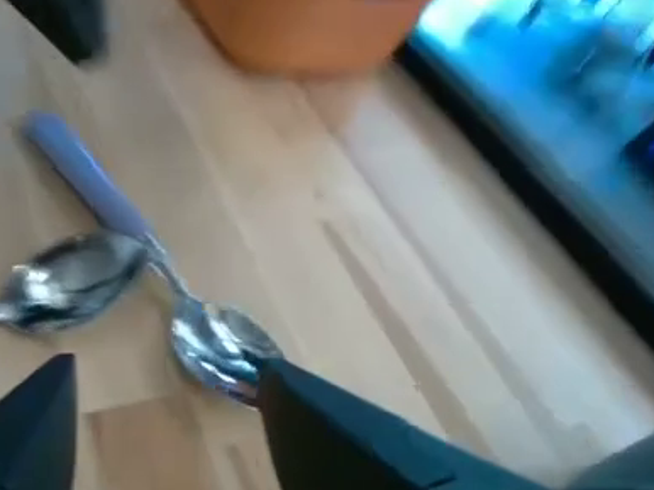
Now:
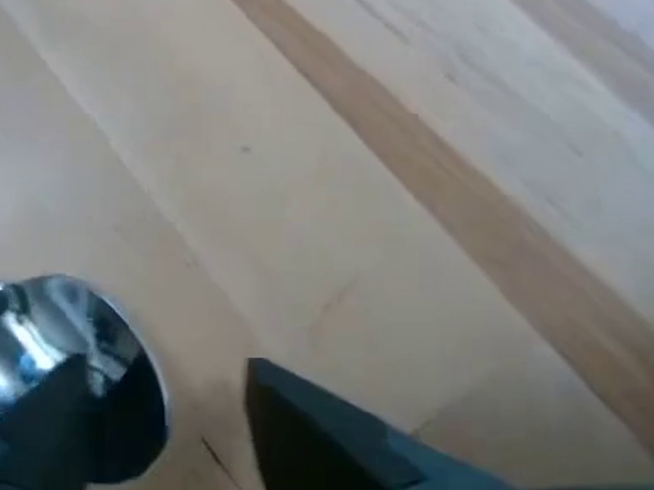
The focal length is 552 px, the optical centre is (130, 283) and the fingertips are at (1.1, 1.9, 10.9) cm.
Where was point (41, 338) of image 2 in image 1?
[232, 334]
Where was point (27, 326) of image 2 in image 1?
[222, 326]
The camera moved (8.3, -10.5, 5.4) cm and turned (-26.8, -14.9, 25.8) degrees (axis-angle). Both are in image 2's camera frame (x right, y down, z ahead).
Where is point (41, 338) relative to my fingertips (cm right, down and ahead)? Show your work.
Same point in image 1: (232, 334)
Lens distortion: small
Without the rotation = (232, 334) rotated by (26.8, 14.9, -25.8) degrees = (357, -34)
Parallax in y = -34 - 338 = -372 px
Pixels from centre = -34 - 283 = -317 px
Depth = (focal length · move down - pixels from centre · move ahead) / parallax = (552 · (-10.5) - (-317) · 5.4) / (-372) = (-5796 - (-1711.8)) / (-372) = -4084.2 / (-372) = 11.0 cm
Right of the camera = (x - centre x) · depth / focal length = (41 - 130) · 11.0 / 552 = -1.8 cm
Down from the camera = (y - centre y) · depth / focal length = (338 - 283) · 11.0 / 552 = 1.1 cm
Offset = (right, down, depth) - fingertips = (-1.8, 1.1, 11.0) - (1.1, 1.9, 10.9) = (-2.9, -0.8, 0.1) cm
Would the fingertips close on that exact spot? maybe
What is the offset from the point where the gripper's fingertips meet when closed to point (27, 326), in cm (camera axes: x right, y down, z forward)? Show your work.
Same point in image 1: (222, 326)
Lens distortion: small
Without the rotation = (222, 326) rotated by (26.8, 14.9, -25.8) degrees = (342, -37)
Parallax in y = -37 - 326 = -363 px
Pixels from centre = -37 - 283 = -320 px
Depth = (focal length · move down - pixels from centre · move ahead) / parallax = (552 · (-10.5) - (-320) · 5.4) / (-363) = (-5796 - (-1728)) / (-363) = -4068 / (-363) = 11.2 cm
Right of the camera = (x - centre x) · depth / focal length = (27 - 130) · 11.2 / 552 = -2.1 cm
Down from the camera = (y - centre y) · depth / focal length = (326 - 283) · 11.2 / 552 = 0.9 cm
Offset = (right, down, depth) - fingertips = (-2.1, 0.9, 11.2) - (1.1, 1.9, 10.9) = (-3.2, -1.0, 0.3) cm
Would the fingertips close on that exact spot? maybe
